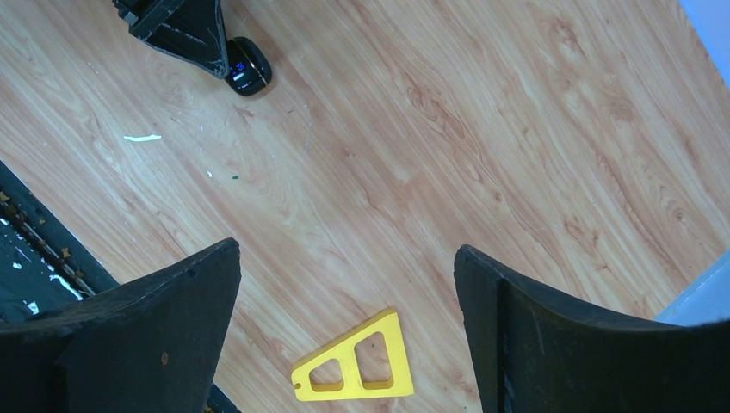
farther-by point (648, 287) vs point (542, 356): 39.2 cm
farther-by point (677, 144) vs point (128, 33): 11.0 cm
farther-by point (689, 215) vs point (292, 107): 9.0 cm
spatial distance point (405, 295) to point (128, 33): 38.8 cm
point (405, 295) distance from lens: 41.5 cm
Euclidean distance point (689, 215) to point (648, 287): 10.9 cm
